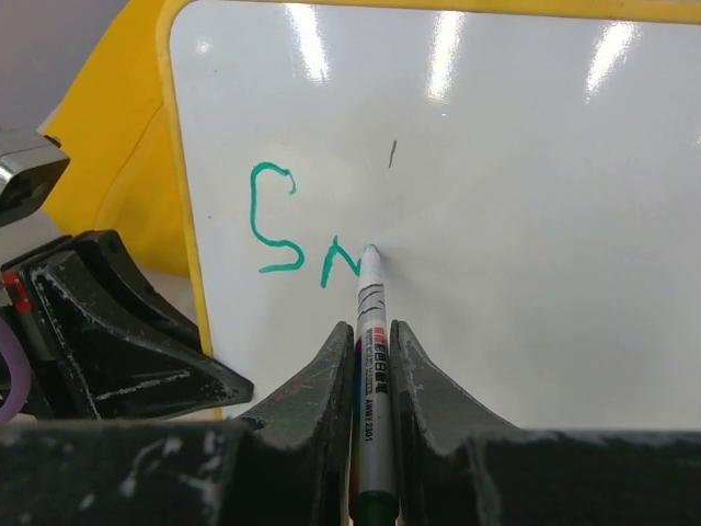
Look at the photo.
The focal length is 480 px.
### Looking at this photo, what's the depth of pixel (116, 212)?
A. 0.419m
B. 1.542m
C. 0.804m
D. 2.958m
A

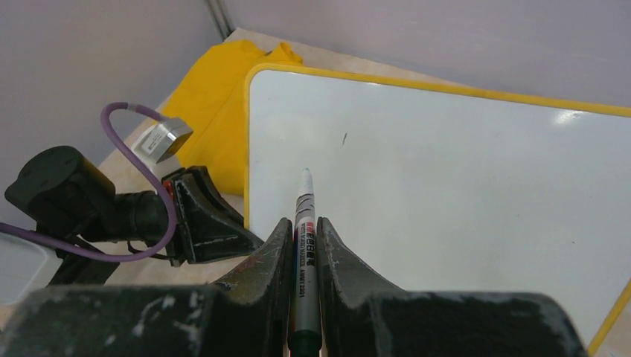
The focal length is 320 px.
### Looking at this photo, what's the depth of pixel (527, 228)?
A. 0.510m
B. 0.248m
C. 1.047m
B

